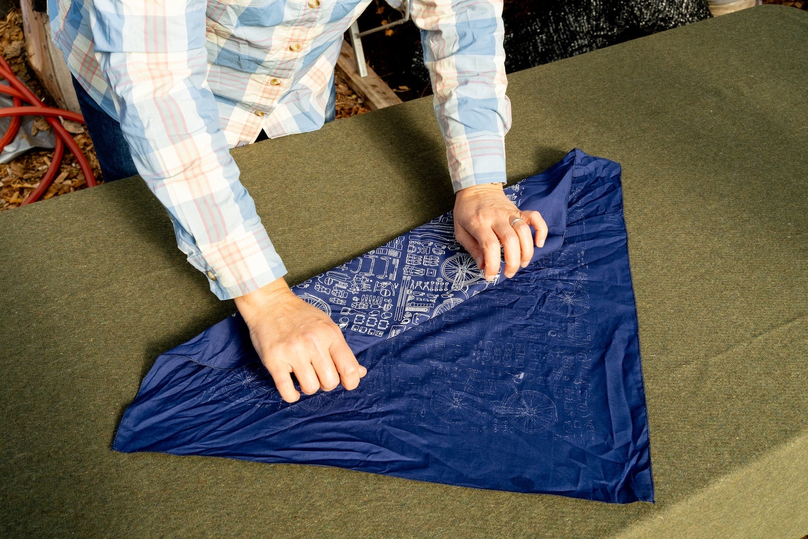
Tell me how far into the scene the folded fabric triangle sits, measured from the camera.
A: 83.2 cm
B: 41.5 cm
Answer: A: 83.2 cm
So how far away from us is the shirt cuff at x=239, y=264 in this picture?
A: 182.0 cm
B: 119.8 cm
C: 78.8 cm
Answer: C: 78.8 cm
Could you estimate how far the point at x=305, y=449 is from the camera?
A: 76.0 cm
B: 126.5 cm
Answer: A: 76.0 cm
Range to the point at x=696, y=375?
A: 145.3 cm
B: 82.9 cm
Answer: B: 82.9 cm
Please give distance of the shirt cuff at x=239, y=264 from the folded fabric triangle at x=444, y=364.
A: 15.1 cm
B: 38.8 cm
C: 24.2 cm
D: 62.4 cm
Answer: C: 24.2 cm
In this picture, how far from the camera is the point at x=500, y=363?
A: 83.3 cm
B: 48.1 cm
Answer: A: 83.3 cm
